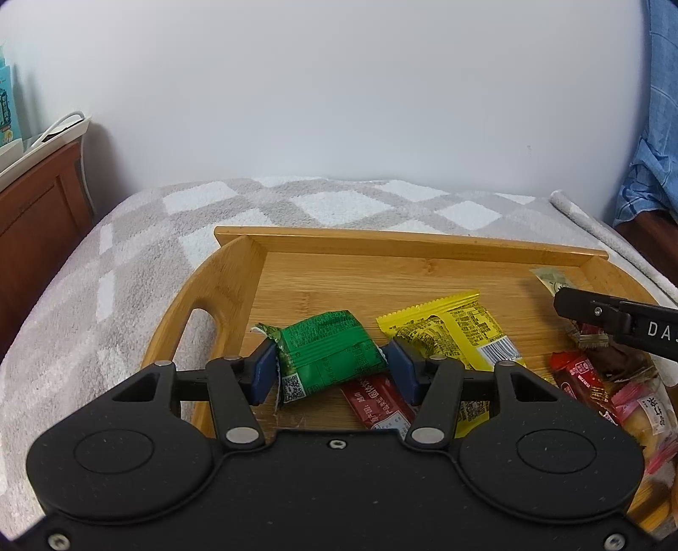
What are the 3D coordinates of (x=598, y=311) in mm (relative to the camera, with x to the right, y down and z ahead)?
(146, 25, 132)

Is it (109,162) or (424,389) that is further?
(109,162)

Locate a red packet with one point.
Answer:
[376, 402]

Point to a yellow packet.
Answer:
(453, 334)

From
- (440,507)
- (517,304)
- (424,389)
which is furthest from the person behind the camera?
(517,304)

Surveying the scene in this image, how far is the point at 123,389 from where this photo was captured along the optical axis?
71 millimetres

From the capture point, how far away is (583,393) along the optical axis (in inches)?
5.11

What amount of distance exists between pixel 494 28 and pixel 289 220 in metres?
0.39

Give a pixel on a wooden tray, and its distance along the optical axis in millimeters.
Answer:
(381,246), 238 millimeters

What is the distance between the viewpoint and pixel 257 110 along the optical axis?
0.38m

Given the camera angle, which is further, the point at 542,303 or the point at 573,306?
the point at 542,303

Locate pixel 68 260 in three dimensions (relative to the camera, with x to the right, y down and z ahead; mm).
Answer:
(-321, -8, 277)

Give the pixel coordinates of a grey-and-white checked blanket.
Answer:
(126, 254)

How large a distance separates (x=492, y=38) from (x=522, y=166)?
0.21 m

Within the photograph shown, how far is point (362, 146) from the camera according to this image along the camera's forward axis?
42.1 cm

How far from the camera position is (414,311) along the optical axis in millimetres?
178

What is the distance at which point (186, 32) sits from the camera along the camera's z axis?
29.5 cm

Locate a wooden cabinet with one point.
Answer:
(33, 221)

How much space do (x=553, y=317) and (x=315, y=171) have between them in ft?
1.18

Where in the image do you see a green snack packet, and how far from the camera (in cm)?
[326, 352], 14.4 cm

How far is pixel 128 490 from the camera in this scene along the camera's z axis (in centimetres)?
3.6

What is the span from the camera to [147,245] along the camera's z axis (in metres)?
0.27

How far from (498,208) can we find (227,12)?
0.44m
